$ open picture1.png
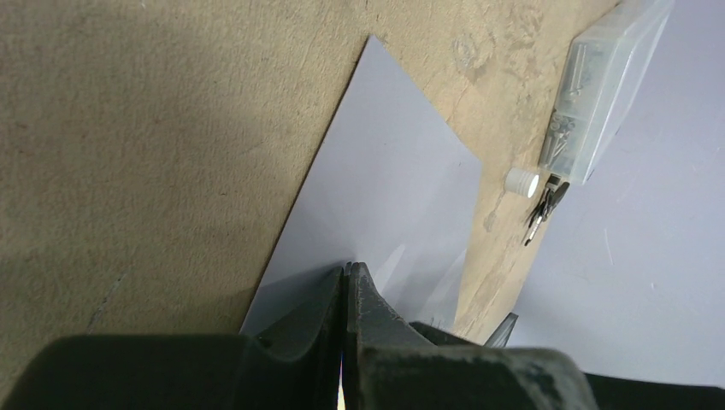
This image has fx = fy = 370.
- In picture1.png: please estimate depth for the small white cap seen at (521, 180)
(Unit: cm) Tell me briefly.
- The camera is 29.3 cm from the small white cap seen at (521, 180).
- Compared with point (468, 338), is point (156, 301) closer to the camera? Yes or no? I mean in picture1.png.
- Yes
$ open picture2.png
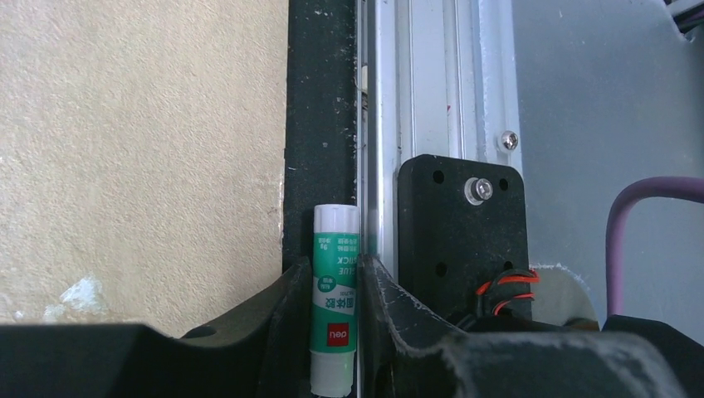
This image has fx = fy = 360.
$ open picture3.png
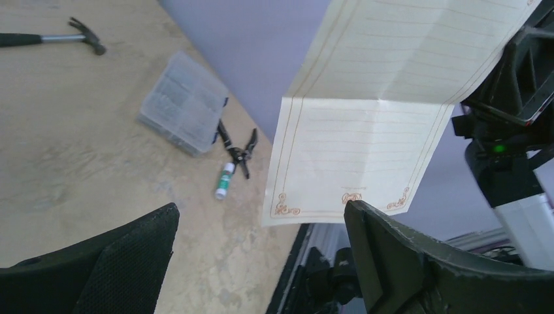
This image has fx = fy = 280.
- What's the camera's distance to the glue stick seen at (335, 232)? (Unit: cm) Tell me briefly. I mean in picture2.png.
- Maybe 14.0 cm.
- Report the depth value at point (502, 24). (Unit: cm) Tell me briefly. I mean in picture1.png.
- Roughly 18.4 cm from the viewpoint.
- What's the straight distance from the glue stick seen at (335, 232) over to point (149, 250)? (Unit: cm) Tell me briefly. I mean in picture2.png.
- They're about 6.5 cm apart.
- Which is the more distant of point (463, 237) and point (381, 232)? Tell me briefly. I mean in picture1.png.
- That would be point (463, 237).
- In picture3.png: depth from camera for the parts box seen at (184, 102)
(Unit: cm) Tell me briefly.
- That's 53.1 cm.
